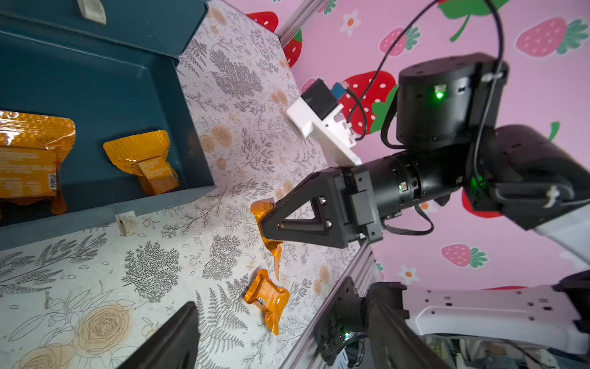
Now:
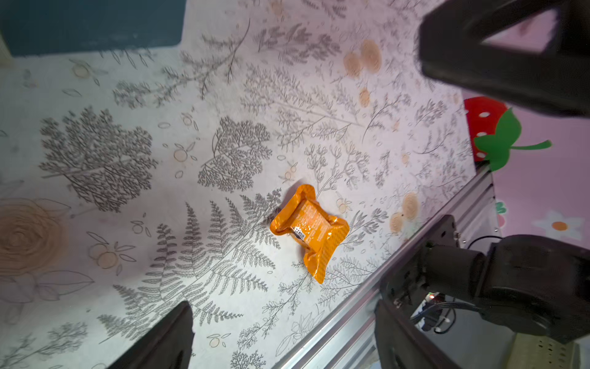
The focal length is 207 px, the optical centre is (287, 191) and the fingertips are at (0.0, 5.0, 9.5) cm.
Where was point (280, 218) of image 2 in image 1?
[249, 293]
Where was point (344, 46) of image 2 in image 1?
[275, 186]
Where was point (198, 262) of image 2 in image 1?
[202, 330]
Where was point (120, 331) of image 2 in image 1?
out of view
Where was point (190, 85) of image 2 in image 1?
[198, 221]
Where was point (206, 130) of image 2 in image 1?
[206, 245]
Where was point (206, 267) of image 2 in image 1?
[207, 333]
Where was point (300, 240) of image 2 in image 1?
[262, 306]
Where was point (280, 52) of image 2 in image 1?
[242, 195]
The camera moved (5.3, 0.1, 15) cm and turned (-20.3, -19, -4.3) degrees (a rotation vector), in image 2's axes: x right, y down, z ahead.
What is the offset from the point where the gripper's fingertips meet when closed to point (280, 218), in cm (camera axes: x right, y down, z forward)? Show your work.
Match in image 1: (249, 293)
Lens distortion: small
Corrected for the turn = (249, 293) rotated by (20.3, 19, 4.3) degrees = (315, 211)
Shift in x = 315 - 280 = 35 px
Pixels from centre = 315 - 287 = 28 px
Depth = (focal length · move right - pixels from centre · move ahead) / shift = (207 · 5.3 - 28 · 15) / 35 = (1097.1 - 420) / 35 = 677.1 / 35 = 19.3 cm
Right of the camera = (x - centre x) · depth / focal length = (280 - 287) · 19.3 / 207 = -0.7 cm
Down from the camera = (y - centre y) · depth / focal length = (218 - 191) · 19.3 / 207 = 2.5 cm
From the fingertips = (right, down, depth) - fingertips = (-0.7, 2.5, 19.3) - (0.0, 5.0, 9.5) = (-0.7, -2.5, 9.8) cm
Between the fingers? no
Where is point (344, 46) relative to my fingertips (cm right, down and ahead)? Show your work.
Match in image 1: (275, 186)
Lens distortion: small, but non-square pixels can throw off triangulation
Estimated depth ≈ 23.6 cm
Right of the camera ≈ 6.5 cm
Down from the camera ≈ -15.6 cm
From the fingertips = (right, down, depth) - fingertips = (6.5, -15.6, 23.6) - (0.0, 5.0, 9.5) = (6.5, -20.6, 14.1) cm
Between the fingers? no
